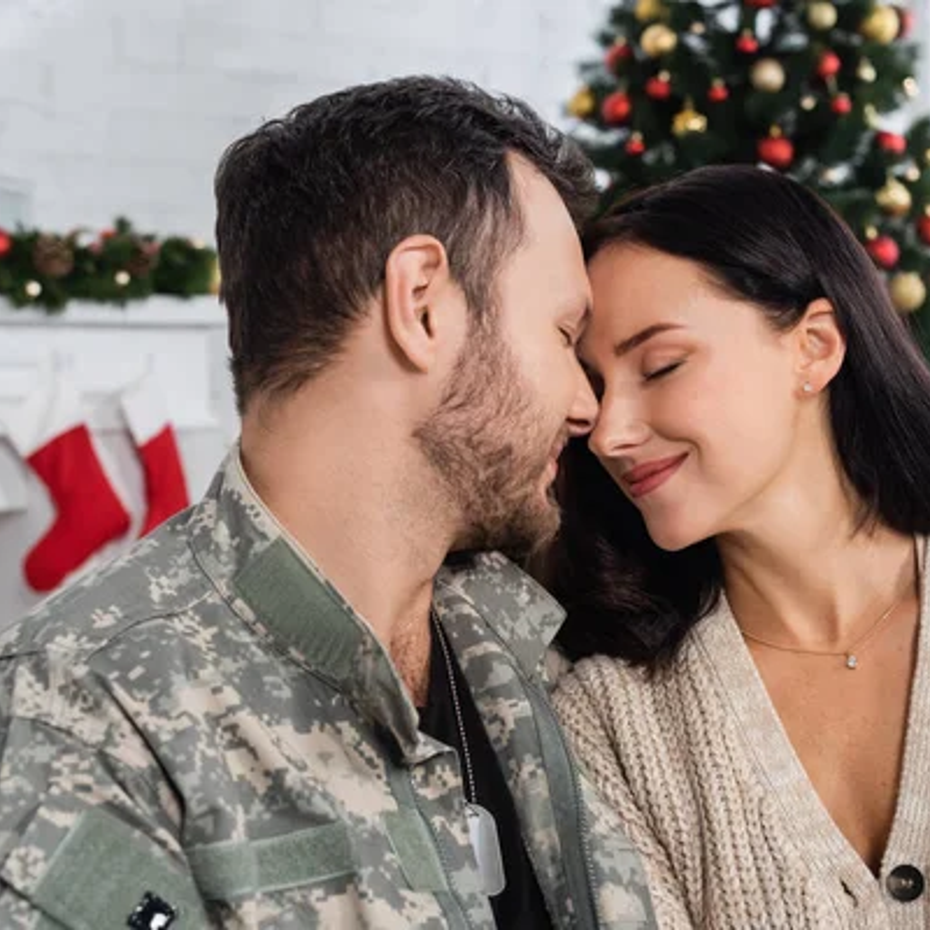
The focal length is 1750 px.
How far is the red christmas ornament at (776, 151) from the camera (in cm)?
331.8
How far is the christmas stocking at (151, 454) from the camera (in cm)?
343.4
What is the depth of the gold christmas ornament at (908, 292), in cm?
326.4
